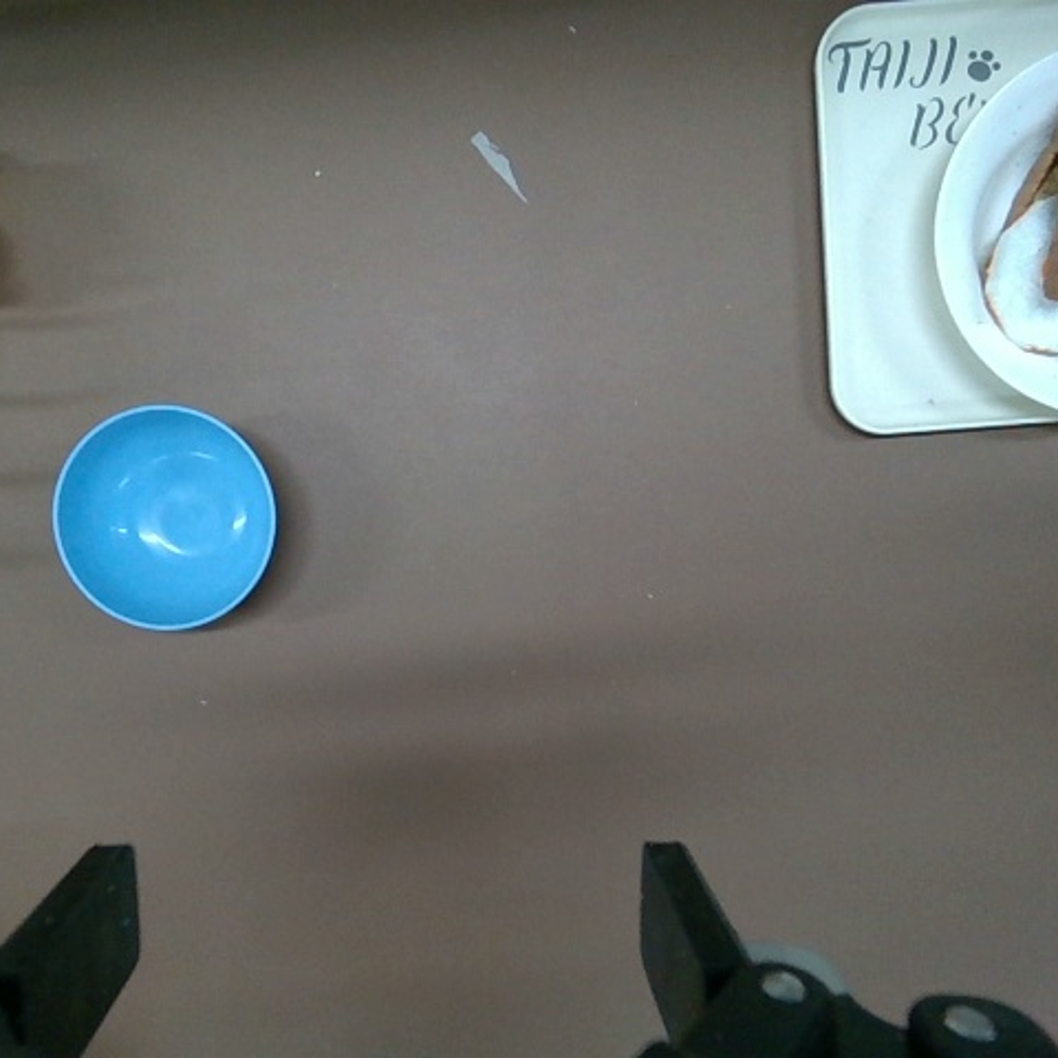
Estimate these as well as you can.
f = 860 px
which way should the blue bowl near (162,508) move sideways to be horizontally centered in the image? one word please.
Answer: right
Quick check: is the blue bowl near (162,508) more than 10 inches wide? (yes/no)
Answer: no
